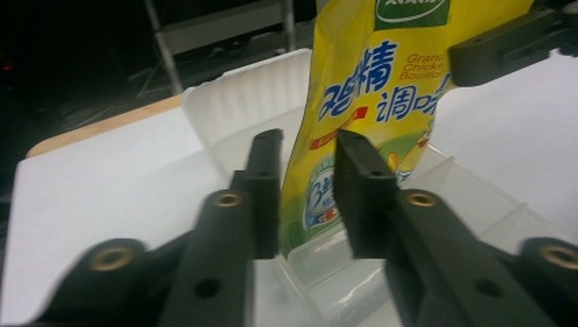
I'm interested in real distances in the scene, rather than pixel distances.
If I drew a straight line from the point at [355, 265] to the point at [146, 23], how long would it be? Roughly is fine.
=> 1824 millimetres
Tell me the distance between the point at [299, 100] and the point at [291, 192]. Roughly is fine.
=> 167 millimetres
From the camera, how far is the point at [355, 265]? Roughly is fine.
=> 206 millimetres
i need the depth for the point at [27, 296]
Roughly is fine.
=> 207 millimetres
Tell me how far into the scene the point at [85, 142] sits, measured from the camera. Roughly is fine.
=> 342 millimetres
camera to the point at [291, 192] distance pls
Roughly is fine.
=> 129 millimetres
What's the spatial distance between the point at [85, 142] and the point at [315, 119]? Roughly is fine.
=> 342 millimetres
